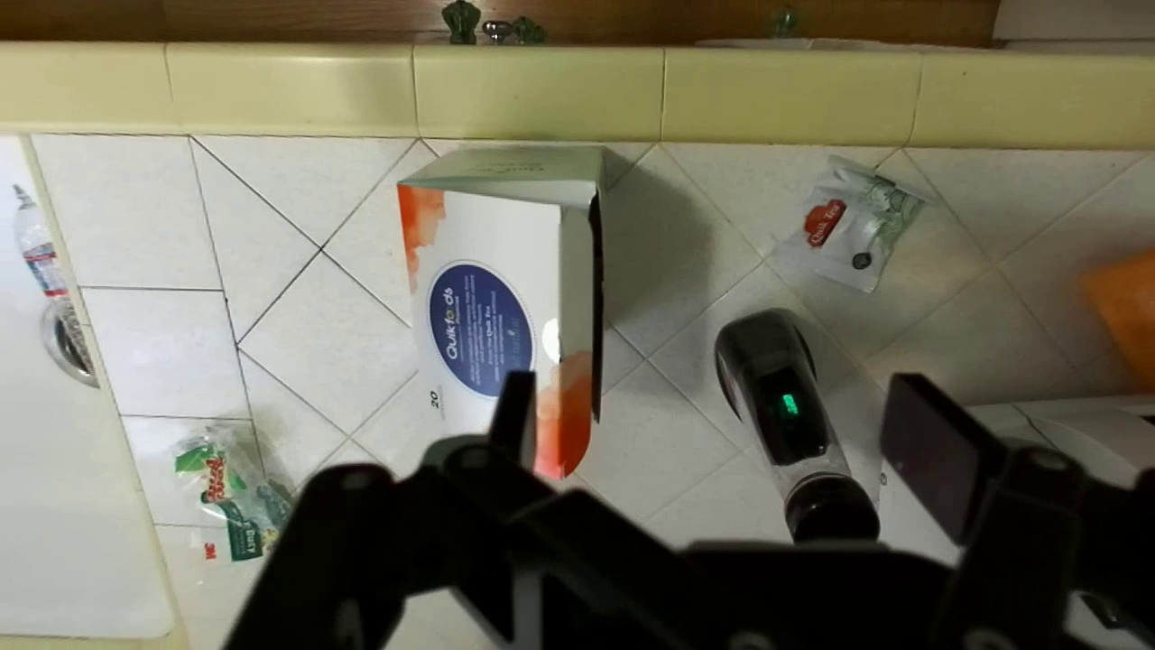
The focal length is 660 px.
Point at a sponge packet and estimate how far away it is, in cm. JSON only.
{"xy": [231, 496], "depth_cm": 51.2}
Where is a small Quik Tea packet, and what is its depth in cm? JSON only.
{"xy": [854, 226], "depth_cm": 42.7}
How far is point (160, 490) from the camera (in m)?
0.56
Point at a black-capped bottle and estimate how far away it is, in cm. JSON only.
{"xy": [793, 423], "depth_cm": 37.0}
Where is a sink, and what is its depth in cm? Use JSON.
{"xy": [73, 506], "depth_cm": 56.8}
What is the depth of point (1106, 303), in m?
0.44
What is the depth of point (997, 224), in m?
0.43
